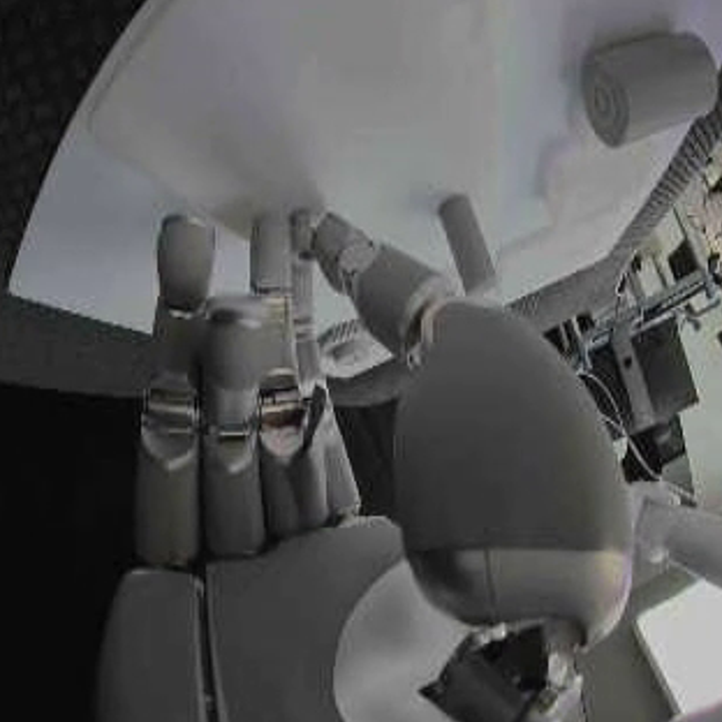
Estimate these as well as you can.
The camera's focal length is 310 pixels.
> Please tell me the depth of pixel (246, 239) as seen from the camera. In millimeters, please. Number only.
122
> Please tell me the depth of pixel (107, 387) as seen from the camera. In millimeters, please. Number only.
238
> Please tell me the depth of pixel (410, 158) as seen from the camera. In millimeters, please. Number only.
109
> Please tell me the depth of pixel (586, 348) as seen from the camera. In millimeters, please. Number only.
1063
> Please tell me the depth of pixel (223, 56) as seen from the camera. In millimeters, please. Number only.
59
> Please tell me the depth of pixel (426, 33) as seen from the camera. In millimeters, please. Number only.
68
